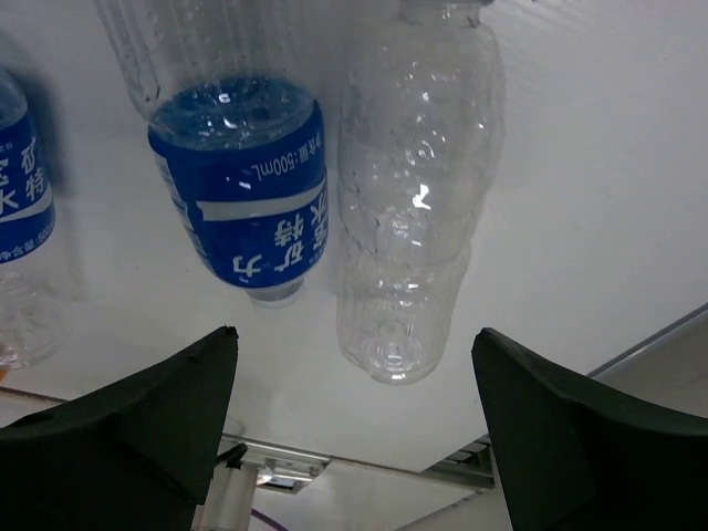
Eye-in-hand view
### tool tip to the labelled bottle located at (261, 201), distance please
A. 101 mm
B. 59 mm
B. 59 mm

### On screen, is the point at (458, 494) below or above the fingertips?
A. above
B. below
B. below

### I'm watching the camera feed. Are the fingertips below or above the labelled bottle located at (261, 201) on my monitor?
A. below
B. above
A. below

